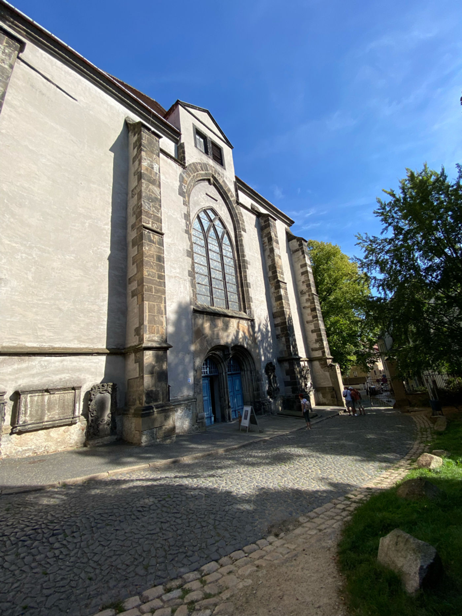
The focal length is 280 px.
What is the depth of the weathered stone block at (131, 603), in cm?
227.7
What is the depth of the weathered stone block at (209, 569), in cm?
268.4
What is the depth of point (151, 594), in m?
2.379
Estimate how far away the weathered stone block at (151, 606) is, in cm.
225.0
